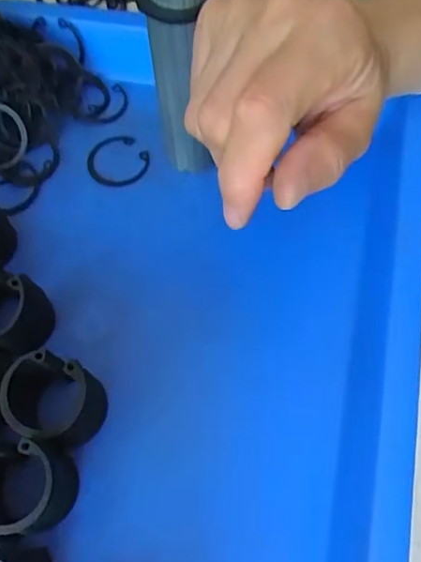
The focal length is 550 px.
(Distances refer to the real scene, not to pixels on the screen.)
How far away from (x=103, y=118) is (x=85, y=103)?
0.56 inches

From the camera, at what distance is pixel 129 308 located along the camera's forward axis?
27.6 centimetres

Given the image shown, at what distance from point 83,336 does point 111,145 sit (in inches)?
4.74

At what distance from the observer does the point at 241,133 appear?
185 millimetres

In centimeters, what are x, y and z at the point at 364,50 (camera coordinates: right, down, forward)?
(5.3, -7.9, 19.4)

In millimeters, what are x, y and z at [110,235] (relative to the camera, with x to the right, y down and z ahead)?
(-54, -24, 301)

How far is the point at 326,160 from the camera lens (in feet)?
0.629

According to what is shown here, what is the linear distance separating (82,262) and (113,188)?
50mm

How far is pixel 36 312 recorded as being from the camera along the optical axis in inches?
10.50

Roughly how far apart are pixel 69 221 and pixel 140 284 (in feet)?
0.200

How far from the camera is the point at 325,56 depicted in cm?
18.6

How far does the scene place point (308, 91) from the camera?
18.5 centimetres

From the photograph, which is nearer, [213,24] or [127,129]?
[213,24]

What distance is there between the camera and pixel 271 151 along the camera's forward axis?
0.187 metres

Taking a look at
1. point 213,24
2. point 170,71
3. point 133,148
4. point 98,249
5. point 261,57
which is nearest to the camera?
point 261,57

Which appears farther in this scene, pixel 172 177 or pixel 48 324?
pixel 172 177

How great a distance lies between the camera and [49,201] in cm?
31.5

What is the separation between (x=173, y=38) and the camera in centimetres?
24.4

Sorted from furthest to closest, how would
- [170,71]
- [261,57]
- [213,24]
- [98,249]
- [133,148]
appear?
1. [133,148]
2. [98,249]
3. [170,71]
4. [213,24]
5. [261,57]

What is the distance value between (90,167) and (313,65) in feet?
0.562

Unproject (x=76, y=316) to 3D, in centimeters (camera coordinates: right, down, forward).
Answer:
(-6.7, 1.8, 27.7)

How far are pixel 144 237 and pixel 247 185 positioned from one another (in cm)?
11.3

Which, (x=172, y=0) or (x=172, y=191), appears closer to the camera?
(x=172, y=0)
